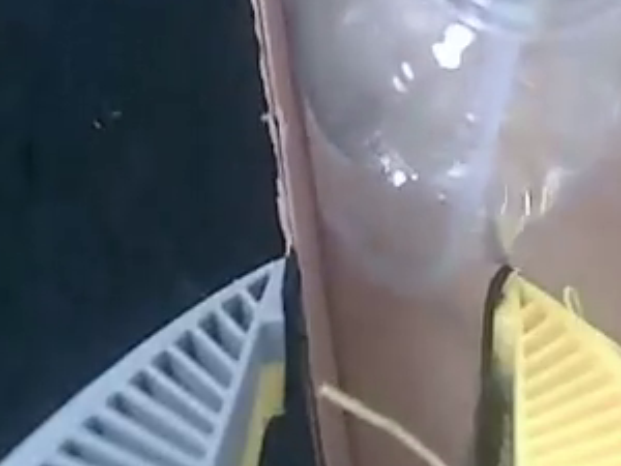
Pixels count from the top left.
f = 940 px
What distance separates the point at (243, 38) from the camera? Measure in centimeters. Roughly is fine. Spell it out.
Nineteen centimetres
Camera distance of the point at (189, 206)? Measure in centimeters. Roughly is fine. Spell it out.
Nineteen centimetres
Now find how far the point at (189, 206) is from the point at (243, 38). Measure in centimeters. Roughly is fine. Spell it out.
Four centimetres
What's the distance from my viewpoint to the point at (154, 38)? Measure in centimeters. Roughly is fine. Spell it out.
Nineteen centimetres
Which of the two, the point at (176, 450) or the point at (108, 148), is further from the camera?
The point at (108, 148)
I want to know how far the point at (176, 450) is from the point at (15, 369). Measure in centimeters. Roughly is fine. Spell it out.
Nine centimetres
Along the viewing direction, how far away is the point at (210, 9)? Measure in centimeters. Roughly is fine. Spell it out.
Twenty centimetres
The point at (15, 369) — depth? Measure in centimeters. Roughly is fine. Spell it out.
Eighteen centimetres
